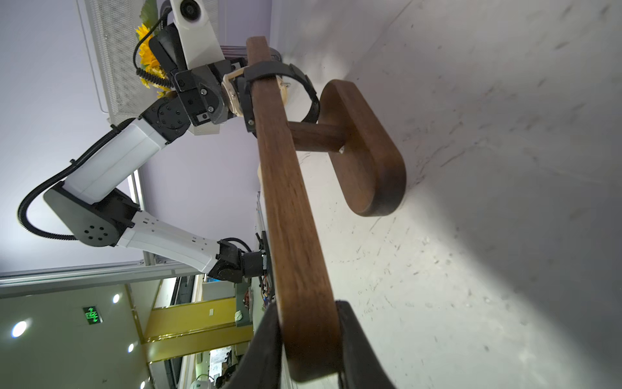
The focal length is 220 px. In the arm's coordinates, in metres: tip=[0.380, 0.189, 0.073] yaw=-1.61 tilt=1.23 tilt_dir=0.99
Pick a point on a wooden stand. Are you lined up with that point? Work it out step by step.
Wooden stand: at (368, 164)
Going straight down, the gripper lands at: (425, 290)
Error right in the image ≈ -0.023 m
Error up in the image ≈ 0.068 m
Image right, in the arm's axes = (cos(yaw), sin(yaw)) = (cos(-1.61), sin(-1.61)) = (-0.039, -0.999)
Image up, in the arm's axes = (-sin(yaw), cos(yaw)) = (0.999, -0.039)
Move = error right × image right + error up × image up = -0.023 × (-0.039, -0.999) + 0.068 × (0.999, -0.039) = (0.069, 0.020) m
New position = tip + move = (0.380, 0.189) + (0.069, 0.020) = (0.449, 0.209) m
Distance to move = √(0.069² + 0.020²) = 0.072 m
Lined up (within 0.02 m)? 0.072 ≥ 0.02, so no
